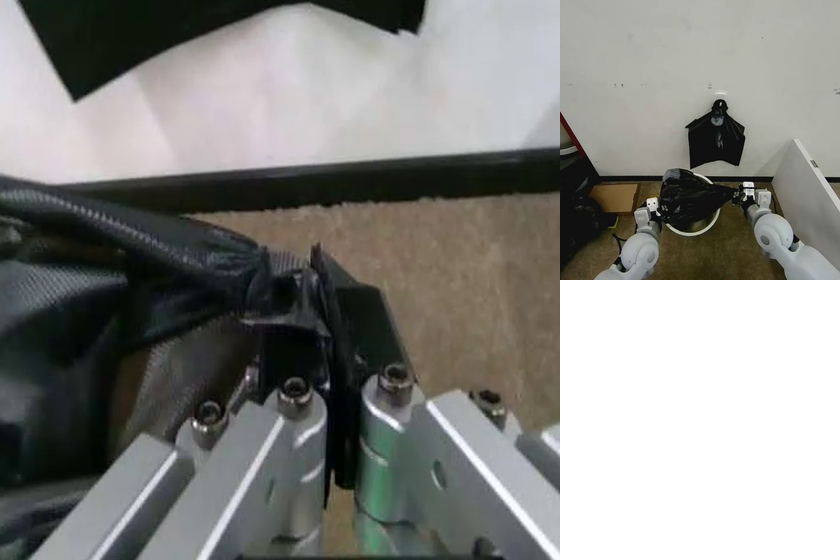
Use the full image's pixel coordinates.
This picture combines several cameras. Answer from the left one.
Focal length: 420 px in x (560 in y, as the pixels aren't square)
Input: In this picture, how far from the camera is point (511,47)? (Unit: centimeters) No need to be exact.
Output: 39 centimeters
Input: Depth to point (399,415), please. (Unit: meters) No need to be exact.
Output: 0.09 meters
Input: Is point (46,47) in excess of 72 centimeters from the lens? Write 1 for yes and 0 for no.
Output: 0
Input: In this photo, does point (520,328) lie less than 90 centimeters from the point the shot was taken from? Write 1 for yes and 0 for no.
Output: 1
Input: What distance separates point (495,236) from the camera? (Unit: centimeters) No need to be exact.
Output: 50 centimeters
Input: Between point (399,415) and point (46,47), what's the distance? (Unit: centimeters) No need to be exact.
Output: 35 centimeters
